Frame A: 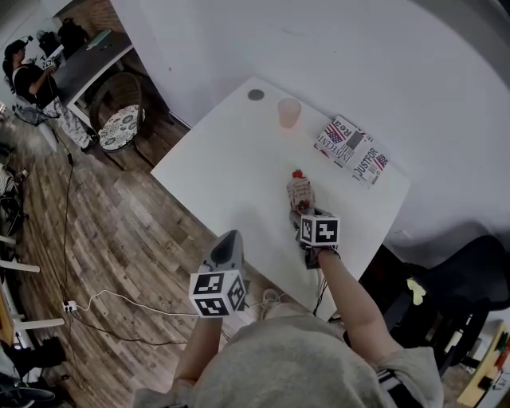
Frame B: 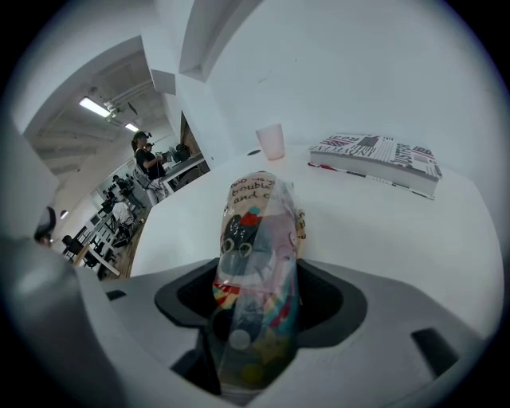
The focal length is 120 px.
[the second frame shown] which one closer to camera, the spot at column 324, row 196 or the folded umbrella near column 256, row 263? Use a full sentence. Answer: Out of the spot at column 324, row 196 and the folded umbrella near column 256, row 263, closest to the camera is the folded umbrella near column 256, row 263.
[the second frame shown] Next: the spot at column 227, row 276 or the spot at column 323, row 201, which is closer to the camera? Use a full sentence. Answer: Between the spot at column 227, row 276 and the spot at column 323, row 201, the one closer to the camera is the spot at column 227, row 276.
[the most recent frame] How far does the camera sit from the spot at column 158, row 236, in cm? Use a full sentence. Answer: Measured from the camera, the spot at column 158, row 236 is 22.1 cm away.
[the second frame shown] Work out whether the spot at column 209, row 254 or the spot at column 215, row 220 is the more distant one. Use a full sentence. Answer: Between the spot at column 209, row 254 and the spot at column 215, row 220, the greater distance from the camera belongs to the spot at column 215, row 220.
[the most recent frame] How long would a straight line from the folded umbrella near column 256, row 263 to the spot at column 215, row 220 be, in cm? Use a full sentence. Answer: The folded umbrella near column 256, row 263 and the spot at column 215, row 220 sit about 15.3 cm from each other.
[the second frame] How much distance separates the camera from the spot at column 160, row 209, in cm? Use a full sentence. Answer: In camera coordinates, the spot at column 160, row 209 has a depth of 36.4 cm.
